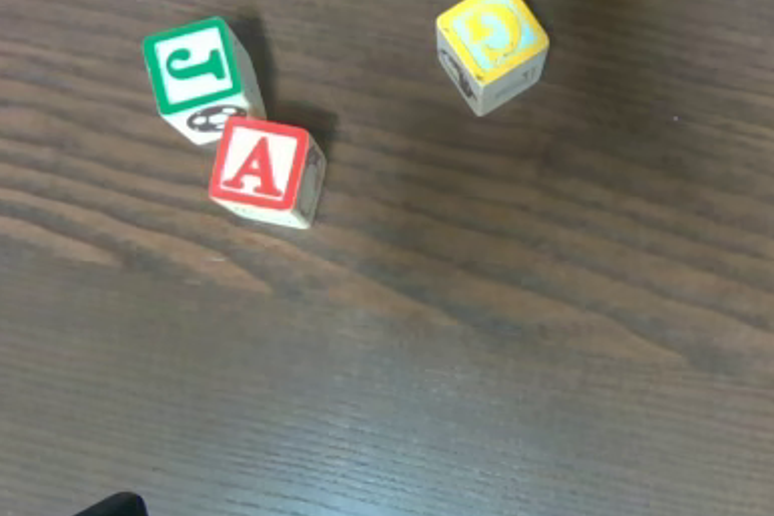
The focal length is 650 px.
1. Not the length, the width: how wide is the red-bordered cube at pixel (267,173)?
4 cm.
2. What is the distance between the camera and the green-R wooden cube at pixel (201,69)?
23 cm.
